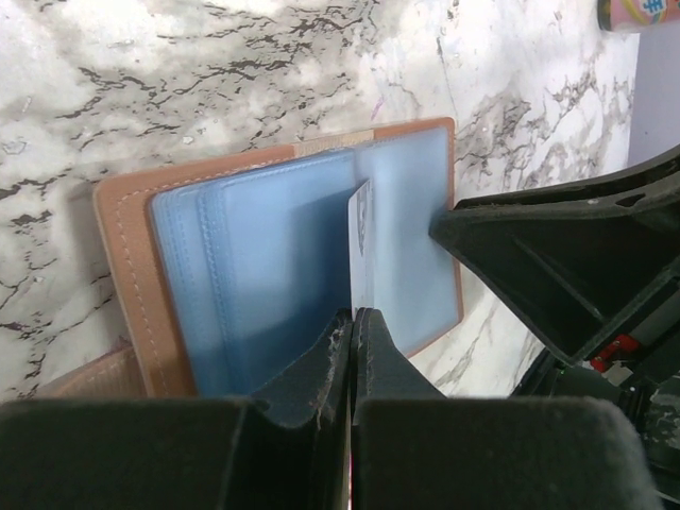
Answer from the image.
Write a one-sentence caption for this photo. A black gripper reaches over an open brown and blue wallet-like item on a marbled surface.
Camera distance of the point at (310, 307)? 15.5cm
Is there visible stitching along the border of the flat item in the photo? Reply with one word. Yes
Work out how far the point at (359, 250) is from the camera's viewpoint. 16.0cm
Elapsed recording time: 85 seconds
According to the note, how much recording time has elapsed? 85 seconds
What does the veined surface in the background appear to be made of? Marble or marble-patterned material
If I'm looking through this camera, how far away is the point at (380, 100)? 17.5cm
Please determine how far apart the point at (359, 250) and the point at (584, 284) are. 8.7cm
